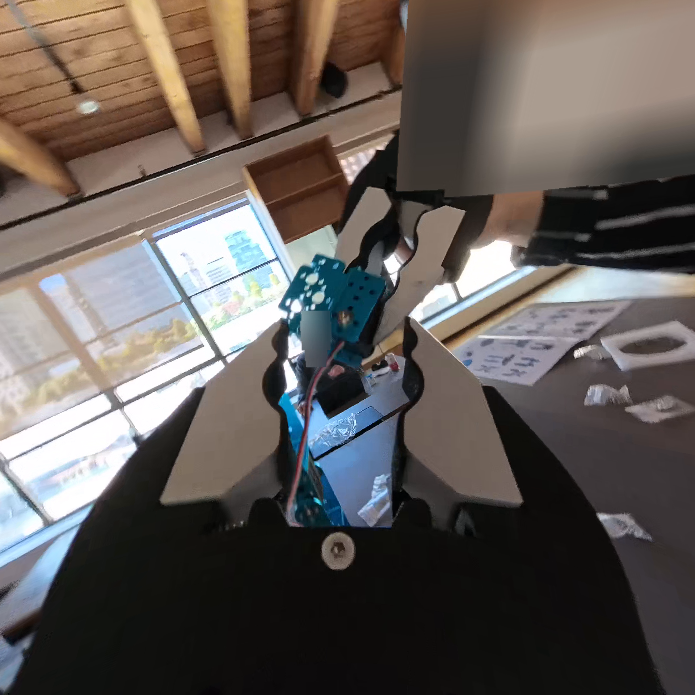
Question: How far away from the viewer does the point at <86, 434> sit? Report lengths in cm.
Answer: Approximately 327.5cm.

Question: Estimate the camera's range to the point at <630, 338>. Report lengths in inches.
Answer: 22.8in from the camera.

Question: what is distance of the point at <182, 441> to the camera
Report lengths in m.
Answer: I'd say 0.074m.

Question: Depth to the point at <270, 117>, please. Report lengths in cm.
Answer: Depth: 314.9cm.

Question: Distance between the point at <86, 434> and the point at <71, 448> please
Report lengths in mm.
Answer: Approximately 210mm.

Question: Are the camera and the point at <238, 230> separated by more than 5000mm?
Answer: No

